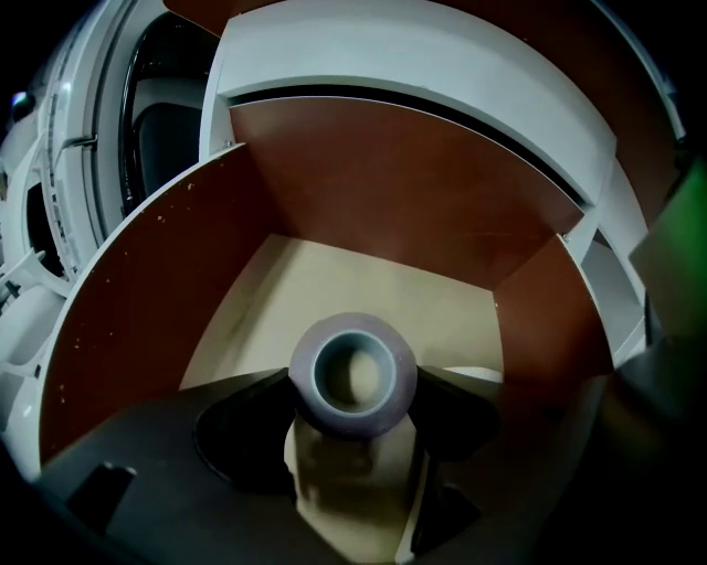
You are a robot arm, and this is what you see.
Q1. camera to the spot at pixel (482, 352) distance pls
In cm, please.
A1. 13 centimeters.

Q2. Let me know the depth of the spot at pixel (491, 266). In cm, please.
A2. Close to 14 centimeters.

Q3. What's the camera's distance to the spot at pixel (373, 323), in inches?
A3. It's about 4 inches away.

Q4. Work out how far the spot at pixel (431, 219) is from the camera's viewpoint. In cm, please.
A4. It's about 13 centimeters away.

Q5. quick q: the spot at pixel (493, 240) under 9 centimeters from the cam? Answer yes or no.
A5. no

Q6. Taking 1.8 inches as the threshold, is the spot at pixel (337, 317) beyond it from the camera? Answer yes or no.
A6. yes

